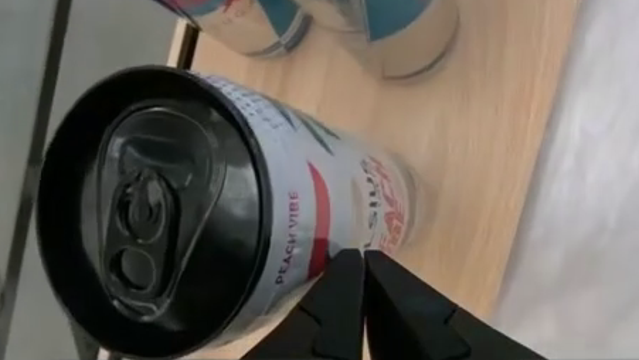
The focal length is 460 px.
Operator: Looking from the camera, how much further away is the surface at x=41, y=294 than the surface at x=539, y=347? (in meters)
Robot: approximately 1.201m
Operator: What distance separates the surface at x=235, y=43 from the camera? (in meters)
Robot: approximately 0.231m
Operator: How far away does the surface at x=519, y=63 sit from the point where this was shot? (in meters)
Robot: approximately 0.213m
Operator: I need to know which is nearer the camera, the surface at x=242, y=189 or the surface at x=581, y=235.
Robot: the surface at x=242, y=189
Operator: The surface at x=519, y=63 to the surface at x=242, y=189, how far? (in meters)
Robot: approximately 0.171m
